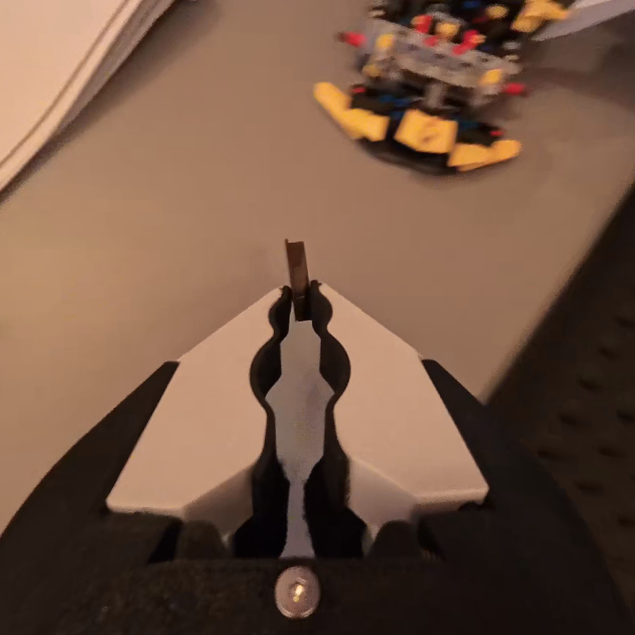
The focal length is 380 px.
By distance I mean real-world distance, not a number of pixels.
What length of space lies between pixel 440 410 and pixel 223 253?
151 millimetres

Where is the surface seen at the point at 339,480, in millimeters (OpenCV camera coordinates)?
(4, 32, 75)

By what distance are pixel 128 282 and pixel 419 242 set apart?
0.518ft

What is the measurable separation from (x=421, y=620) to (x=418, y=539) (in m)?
0.01

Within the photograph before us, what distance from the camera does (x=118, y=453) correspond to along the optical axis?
0.07 meters

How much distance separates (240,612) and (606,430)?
0.21 m

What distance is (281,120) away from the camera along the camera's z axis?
22.4 centimetres

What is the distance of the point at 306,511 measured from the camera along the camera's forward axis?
0.18 m

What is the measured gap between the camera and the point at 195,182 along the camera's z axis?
20.8 cm

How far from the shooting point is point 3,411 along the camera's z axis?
171mm

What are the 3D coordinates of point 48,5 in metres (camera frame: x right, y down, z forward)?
(-0.132, -0.153, 0.187)

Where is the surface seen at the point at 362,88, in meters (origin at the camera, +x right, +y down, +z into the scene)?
(0.025, -0.129, 0.220)

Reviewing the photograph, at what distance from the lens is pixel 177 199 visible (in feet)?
0.67

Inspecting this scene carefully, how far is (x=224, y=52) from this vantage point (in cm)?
22.7

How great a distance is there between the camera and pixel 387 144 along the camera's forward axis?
22.6 centimetres

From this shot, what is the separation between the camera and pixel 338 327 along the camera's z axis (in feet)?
0.35

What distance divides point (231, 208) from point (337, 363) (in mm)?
137
